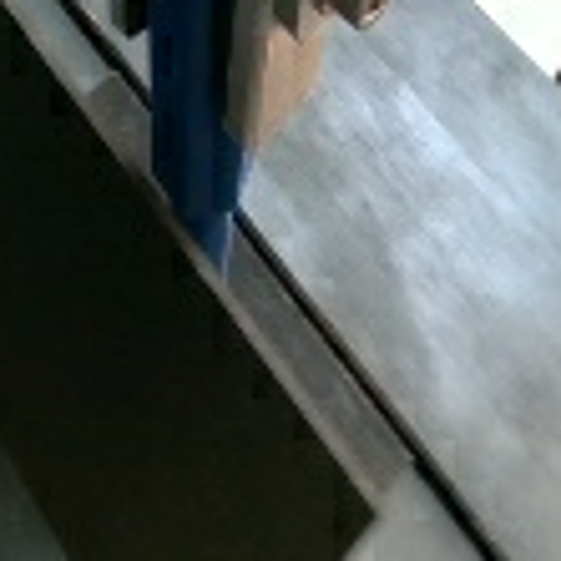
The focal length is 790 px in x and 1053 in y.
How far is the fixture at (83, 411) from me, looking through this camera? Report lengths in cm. 14.7 centimetres.
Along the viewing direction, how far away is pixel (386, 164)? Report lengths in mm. 419 millimetres.
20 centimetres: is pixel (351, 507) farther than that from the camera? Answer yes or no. No.
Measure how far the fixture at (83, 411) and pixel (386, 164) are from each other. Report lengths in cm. 29.3 centimetres.
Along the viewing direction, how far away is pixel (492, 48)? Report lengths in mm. 470 millimetres.
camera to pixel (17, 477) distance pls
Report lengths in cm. 15.1 centimetres.
